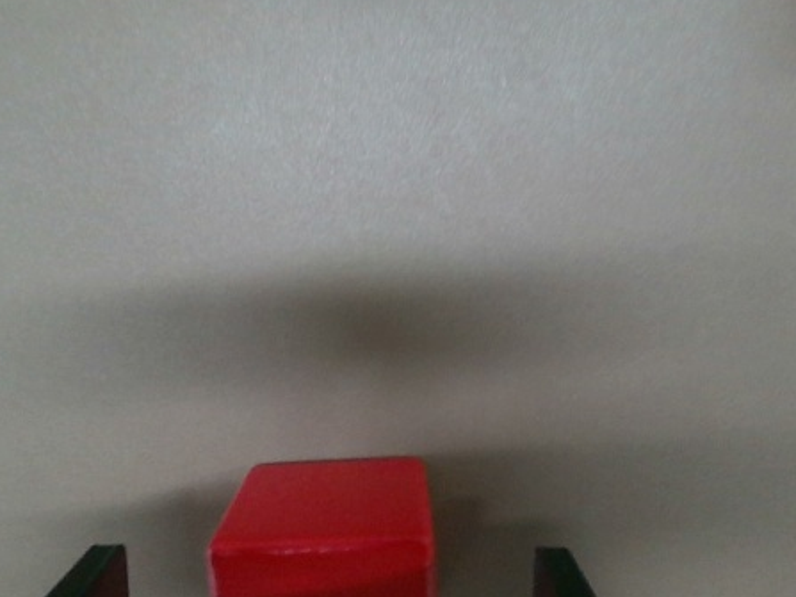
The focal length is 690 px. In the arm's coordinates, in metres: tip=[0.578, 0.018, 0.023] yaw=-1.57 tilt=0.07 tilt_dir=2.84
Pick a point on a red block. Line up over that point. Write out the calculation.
Red block: pixel (321, 553)
Spot straight below the gripper: (332, 562)
Gap right in the picture ≈ -0.001 m
Gap up in the picture ≈ 0.012 m
Picture right, in the arm's axes = (cos(yaw), sin(yaw)) = (cos(-1.57), sin(-1.57)) = (0.001, -1.000)
Picture up, in the arm's axes = (-sin(yaw), cos(yaw)) = (1.000, 0.001)
Move = gap right · picture right + gap up · picture up = -0.001 · (0.001, -1.000) + 0.012 · (1.000, 0.001) = (0.012, 0.001) m
New position = tip + move = (0.578, 0.018) + (0.012, 0.001) = (0.590, 0.019) m
Length of the move = √(0.012² + 0.001²) = 0.012 m
Lined up to begin with (within 0.02 m)? 0.012 < 0.02, so yes
